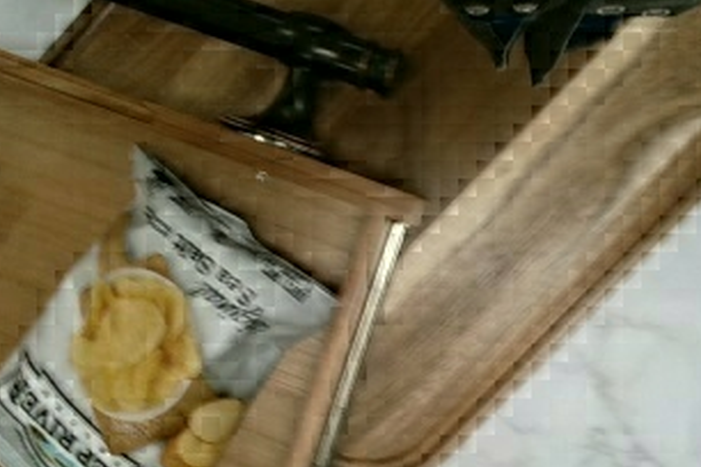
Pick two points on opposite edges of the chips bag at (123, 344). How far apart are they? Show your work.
True size ≈ 11.3 cm
Opposite edges: (56, 296), (237, 425)
Apparent size = √((237 − 56)² + (425 − 296)²) = 222 px
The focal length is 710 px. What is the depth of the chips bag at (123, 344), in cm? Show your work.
Distance = focal length × true size / apparent size = 710 × 11.3 / 222 = 36.1 cm
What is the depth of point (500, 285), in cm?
37.4
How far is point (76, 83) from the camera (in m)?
0.327
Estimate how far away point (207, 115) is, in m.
0.388
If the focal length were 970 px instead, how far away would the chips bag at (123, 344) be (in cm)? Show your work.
Distance = focal length × true size / apparent size = 970 × 11.3 / 222 = 49.4 cm
